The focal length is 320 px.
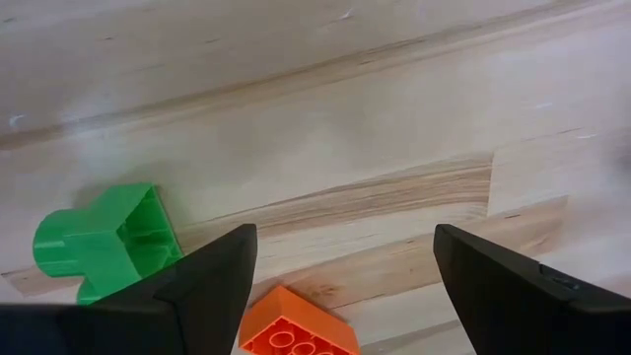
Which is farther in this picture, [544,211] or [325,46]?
[544,211]

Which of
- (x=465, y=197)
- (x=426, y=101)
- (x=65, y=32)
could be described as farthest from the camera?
(x=465, y=197)

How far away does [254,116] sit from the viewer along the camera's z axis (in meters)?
0.13

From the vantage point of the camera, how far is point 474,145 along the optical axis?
148mm

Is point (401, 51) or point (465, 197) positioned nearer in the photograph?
point (401, 51)

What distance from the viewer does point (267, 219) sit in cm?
15.1

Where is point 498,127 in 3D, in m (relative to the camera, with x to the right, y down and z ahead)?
(0.083, -0.024, 0.145)

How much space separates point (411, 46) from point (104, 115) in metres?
0.12

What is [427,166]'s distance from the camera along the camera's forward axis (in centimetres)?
15.0

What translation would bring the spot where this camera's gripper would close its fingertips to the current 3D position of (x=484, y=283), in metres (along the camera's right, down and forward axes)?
(0.031, 0.007, -0.031)

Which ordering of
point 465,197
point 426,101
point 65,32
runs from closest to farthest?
point 65,32 → point 426,101 → point 465,197

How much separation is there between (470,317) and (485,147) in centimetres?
9.1

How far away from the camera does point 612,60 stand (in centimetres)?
13.7

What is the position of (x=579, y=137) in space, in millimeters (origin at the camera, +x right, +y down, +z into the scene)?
(129, -21, 156)

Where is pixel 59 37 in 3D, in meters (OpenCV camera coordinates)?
(-0.084, -0.046, 0.103)

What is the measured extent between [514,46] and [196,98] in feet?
0.42

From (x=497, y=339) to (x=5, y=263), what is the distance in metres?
0.19

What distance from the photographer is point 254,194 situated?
143 millimetres

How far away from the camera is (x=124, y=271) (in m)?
0.11

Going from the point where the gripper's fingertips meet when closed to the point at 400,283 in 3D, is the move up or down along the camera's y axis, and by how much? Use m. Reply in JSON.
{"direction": "down", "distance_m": 0.042}

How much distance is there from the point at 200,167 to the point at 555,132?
16.5cm

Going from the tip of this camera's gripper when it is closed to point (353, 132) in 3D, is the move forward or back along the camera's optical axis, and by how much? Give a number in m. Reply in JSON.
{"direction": "forward", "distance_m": 0.026}

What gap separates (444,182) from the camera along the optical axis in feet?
0.51

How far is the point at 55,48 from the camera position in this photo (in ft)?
0.34

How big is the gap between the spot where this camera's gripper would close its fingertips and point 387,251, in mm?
74
